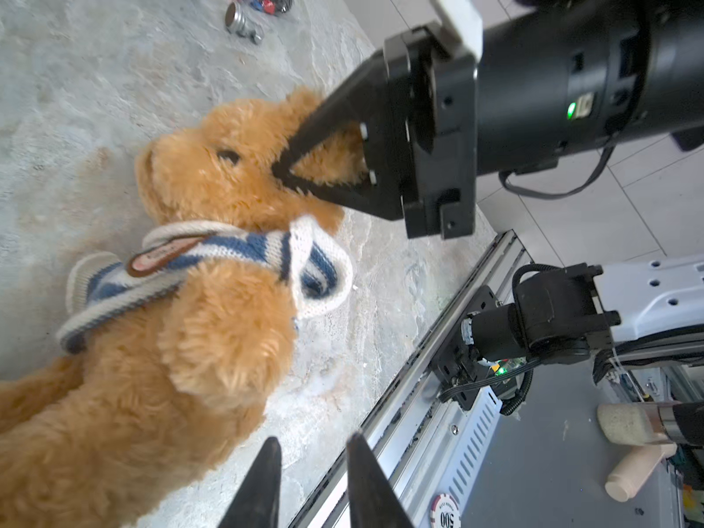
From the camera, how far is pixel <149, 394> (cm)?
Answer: 10.5 cm
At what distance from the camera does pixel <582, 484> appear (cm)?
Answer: 47.5 cm
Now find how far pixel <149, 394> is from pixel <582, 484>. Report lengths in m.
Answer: 0.619 m
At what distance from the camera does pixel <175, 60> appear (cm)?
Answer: 31.3 cm
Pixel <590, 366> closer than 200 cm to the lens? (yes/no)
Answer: yes
